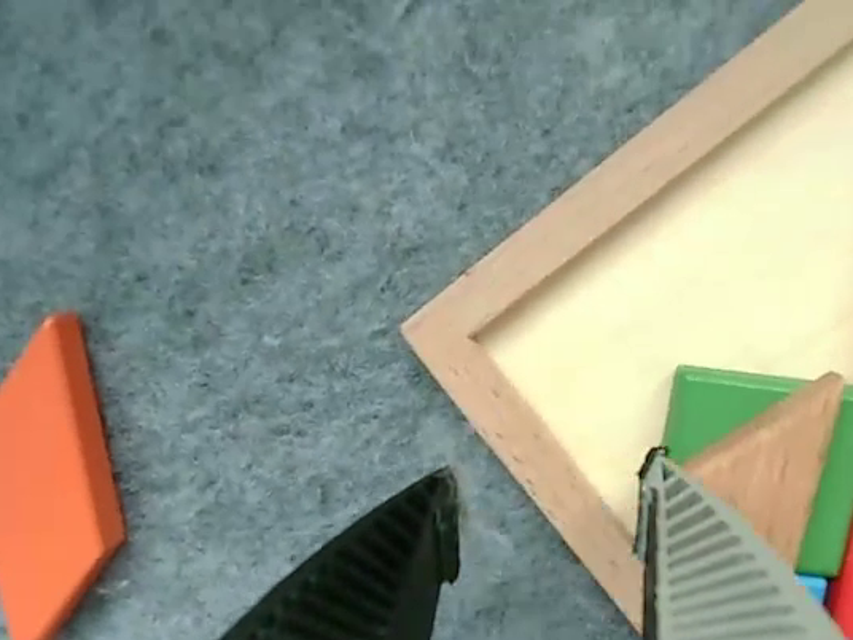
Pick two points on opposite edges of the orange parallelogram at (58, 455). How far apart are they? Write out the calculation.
Physical span: about 6.8 cm
Edge pixels: (58, 314), (58, 631)
Span in pixels = 631 - 314 = 317 px
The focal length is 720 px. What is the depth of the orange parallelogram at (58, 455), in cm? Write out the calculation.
Distance = focal length * physical span / span in pixels = 720 * 6.8 / 317 = 15.4 cm
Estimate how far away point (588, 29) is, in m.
0.129
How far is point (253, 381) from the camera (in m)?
0.146
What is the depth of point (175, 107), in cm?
13.7
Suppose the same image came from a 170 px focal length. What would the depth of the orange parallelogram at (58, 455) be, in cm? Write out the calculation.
Distance = focal length * physical span / span in pixels = 170 * 6.8 / 317 = 3.6 cm
